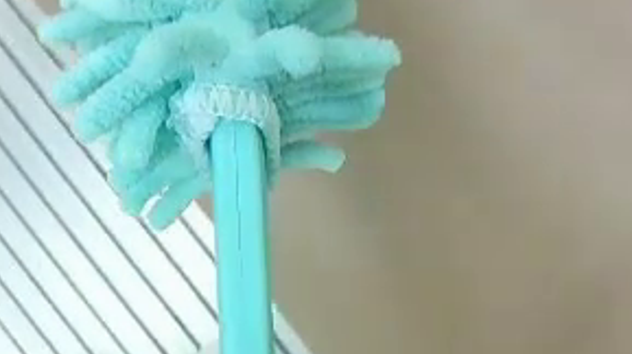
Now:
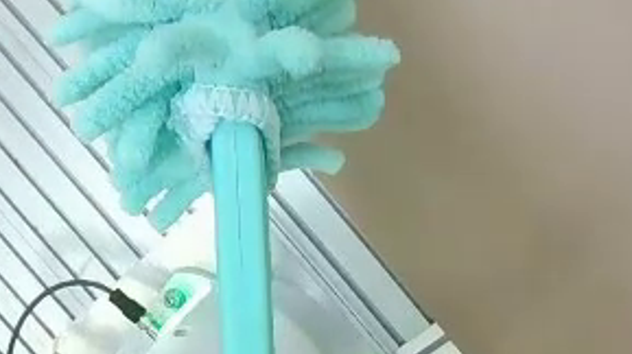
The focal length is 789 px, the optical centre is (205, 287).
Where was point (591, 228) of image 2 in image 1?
out of view
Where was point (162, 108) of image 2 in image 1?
moved
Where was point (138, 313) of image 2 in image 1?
out of view
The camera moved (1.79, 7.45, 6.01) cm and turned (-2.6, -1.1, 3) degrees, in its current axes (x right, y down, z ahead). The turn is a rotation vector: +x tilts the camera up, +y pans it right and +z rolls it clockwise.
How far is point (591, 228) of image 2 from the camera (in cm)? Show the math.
Same point in image 1: out of view, so can't triangulate
Depth ≈ 37.5 cm
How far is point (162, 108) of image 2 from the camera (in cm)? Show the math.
Same point in image 1: it moved, so can't triangulate
Depth ≈ 14.7 cm
